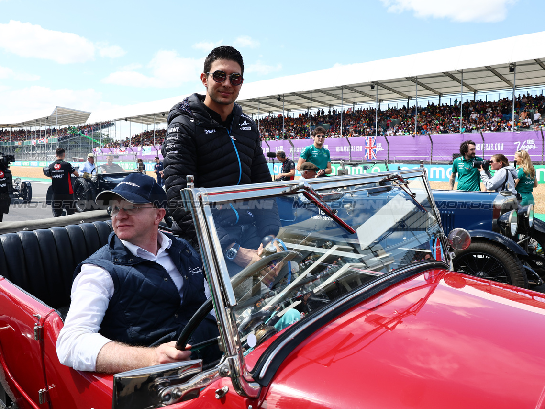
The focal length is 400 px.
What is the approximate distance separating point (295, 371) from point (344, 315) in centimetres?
33

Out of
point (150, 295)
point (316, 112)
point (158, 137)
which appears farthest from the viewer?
point (158, 137)

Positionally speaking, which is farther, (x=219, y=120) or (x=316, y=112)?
(x=316, y=112)

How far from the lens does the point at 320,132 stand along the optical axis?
7374 mm

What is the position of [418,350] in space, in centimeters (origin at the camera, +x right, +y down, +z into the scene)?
(44, 43, 119)

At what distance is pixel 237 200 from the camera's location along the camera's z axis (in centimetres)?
133

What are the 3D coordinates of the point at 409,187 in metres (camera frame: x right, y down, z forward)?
(0.78, -0.10, 2.27)

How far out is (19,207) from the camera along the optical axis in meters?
13.7

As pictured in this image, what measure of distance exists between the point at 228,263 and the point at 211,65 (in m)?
1.45

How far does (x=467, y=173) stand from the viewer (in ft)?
21.1

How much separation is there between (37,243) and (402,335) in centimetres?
250

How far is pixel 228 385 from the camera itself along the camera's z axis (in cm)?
114

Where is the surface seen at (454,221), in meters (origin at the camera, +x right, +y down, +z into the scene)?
(2.30, 0.21, 5.02)

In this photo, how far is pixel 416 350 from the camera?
119cm

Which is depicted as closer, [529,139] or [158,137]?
[529,139]

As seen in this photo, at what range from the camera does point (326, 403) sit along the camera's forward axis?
3.40ft

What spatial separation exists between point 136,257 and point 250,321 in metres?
0.76

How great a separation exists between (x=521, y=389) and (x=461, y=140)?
664 inches

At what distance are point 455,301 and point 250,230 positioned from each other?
2.74 ft

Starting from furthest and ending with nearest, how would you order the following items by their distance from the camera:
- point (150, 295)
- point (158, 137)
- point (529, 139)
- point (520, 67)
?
point (158, 137) → point (520, 67) → point (529, 139) → point (150, 295)

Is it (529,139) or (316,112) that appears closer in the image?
(529,139)

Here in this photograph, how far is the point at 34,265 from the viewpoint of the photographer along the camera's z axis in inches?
106

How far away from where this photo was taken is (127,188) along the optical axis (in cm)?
183
